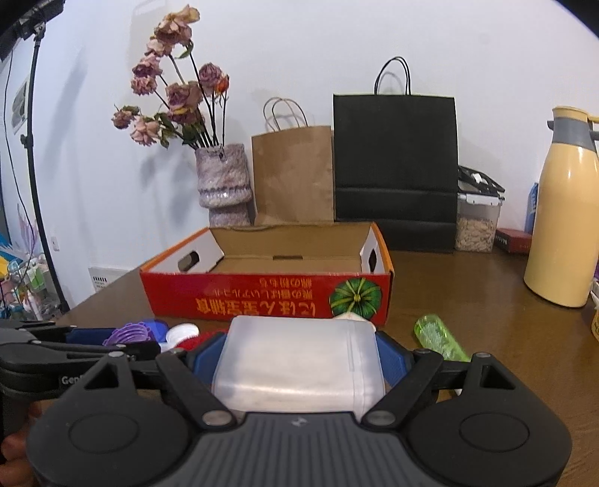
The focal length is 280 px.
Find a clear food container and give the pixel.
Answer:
(477, 221)

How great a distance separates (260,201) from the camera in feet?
2.218

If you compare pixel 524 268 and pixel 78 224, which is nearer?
pixel 524 268

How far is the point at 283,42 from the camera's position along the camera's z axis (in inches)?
20.91

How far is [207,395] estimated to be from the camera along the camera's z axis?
0.212 ft

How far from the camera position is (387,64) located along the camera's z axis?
498 mm

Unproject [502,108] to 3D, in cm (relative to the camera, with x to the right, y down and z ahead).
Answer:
(49.1, -39.4, 45.3)

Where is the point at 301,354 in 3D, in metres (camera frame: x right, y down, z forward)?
(0.000, 0.035, 0.112)

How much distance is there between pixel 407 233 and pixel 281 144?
13.70 inches

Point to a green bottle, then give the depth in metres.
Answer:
(438, 337), 0.242 metres

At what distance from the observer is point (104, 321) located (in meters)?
0.355

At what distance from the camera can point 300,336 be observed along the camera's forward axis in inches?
4.78

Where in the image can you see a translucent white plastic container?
(300, 360)

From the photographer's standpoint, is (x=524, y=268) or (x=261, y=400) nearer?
(x=261, y=400)

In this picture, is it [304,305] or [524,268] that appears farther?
[524,268]

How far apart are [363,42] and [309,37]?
134 mm

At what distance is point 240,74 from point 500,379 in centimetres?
79.8

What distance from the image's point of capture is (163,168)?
2.524 ft

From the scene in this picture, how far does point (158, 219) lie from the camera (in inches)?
33.43

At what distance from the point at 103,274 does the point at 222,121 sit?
0.903m
